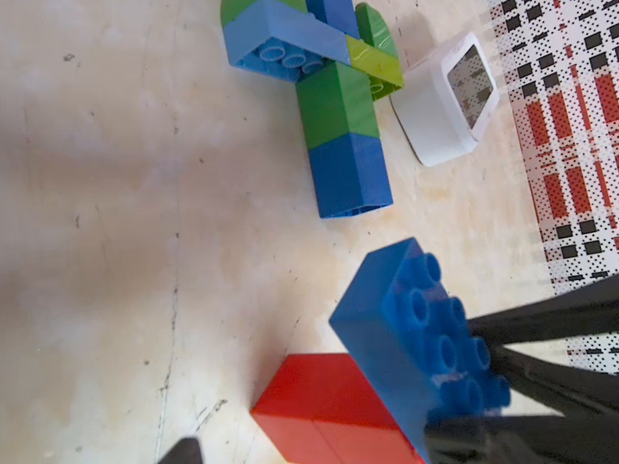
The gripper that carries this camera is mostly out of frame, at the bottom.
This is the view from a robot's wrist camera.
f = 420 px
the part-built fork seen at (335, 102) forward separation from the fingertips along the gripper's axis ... 17.3 cm.
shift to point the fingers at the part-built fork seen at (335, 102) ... Left 0.5 cm, up 3.7 cm.
